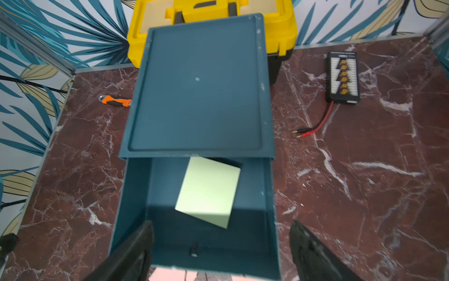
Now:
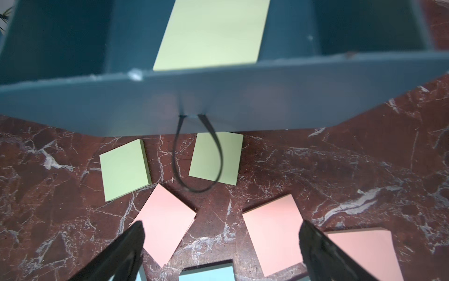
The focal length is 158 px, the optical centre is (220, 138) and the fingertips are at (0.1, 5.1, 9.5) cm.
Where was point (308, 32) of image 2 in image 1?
[261, 189]
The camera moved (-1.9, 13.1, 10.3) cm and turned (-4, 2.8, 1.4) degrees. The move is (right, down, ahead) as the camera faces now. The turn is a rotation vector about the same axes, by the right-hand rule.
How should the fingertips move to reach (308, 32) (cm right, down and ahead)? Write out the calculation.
Same point in image 1: (261, 189)
Lens distortion: small, but non-square pixels can throw off triangulation
Depth by eye ≈ 12.6 cm
Right of the camera ≈ 7.1 cm
Down from the camera ≈ -7.9 cm
Offset = (right, down, depth) - fingertips = (7.1, -7.9, 12.6) - (0.1, 5.1, 9.5) = (7.0, -13.0, 3.1) cm
Between the fingers? no
